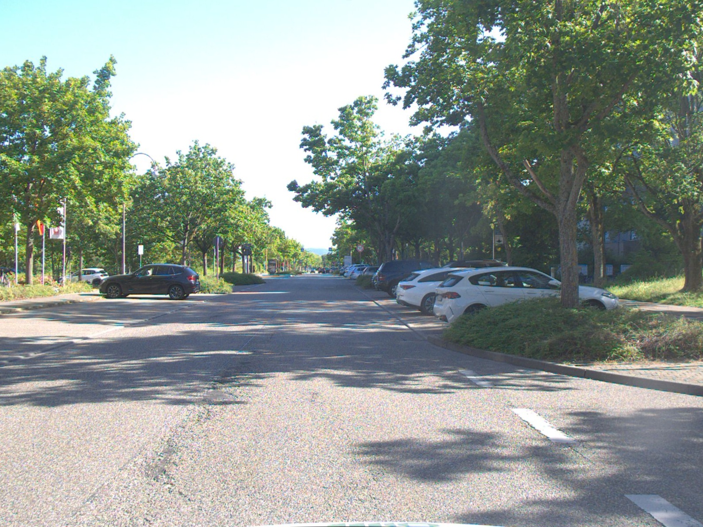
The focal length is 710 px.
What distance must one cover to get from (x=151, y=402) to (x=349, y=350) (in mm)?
5754

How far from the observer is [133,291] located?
31629mm

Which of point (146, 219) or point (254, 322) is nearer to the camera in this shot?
point (254, 322)

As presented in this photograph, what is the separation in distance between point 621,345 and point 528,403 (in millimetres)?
3922

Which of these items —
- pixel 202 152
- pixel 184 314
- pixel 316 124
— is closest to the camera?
pixel 184 314

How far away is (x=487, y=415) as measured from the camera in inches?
294

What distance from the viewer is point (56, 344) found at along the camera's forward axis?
14314 millimetres

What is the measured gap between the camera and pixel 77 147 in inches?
1033

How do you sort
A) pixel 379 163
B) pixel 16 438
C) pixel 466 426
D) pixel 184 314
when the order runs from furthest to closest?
pixel 379 163, pixel 184 314, pixel 466 426, pixel 16 438

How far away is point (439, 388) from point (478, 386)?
23.8 inches

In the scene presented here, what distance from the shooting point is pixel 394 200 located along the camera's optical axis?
49.6 meters

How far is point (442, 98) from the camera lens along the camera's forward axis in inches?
587

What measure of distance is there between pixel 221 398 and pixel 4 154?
22.0 m

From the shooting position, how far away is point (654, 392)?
9145 millimetres

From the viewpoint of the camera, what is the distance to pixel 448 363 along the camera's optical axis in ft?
38.6

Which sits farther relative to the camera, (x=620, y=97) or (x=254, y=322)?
(x=254, y=322)

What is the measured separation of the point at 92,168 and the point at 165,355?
18.7 meters

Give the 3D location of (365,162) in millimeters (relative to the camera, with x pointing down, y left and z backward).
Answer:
(-6807, -984, -50030)

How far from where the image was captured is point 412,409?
7.84 meters

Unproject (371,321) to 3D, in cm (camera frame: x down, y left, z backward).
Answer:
(162, -59, -2086)

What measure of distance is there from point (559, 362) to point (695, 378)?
7.31 ft

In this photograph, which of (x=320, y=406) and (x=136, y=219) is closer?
(x=320, y=406)

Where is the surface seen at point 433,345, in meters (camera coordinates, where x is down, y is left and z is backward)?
(1.61, -1.69, -14.62)
